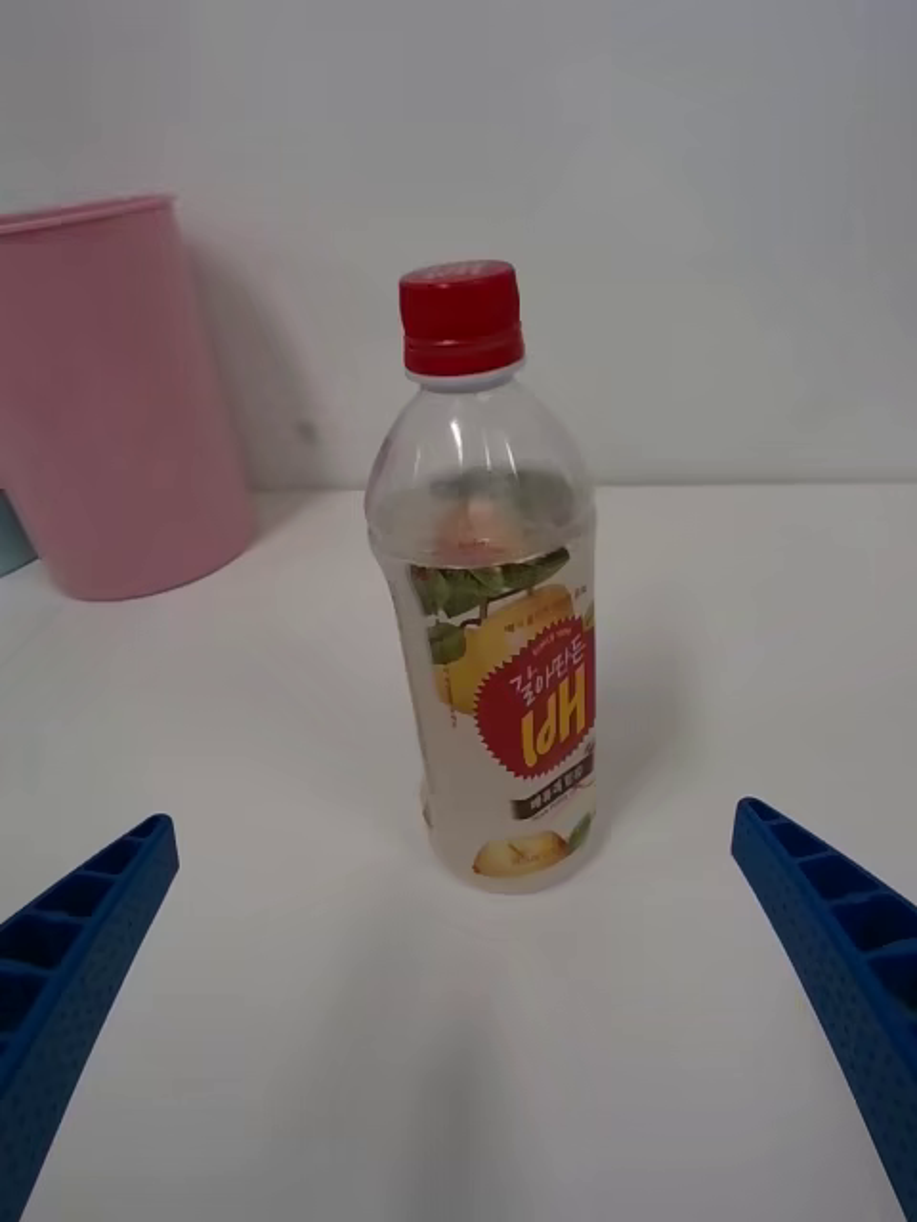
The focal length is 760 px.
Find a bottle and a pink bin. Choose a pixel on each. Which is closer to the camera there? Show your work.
Bottle: pixel (482, 527), depth ≈ 19.7 cm
Pink bin: pixel (115, 440), depth ≈ 43.9 cm
Comparison: 19.7 < 43.9
Closer: bottle
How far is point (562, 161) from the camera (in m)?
0.446
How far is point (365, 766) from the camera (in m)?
0.336
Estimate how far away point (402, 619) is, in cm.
22.4
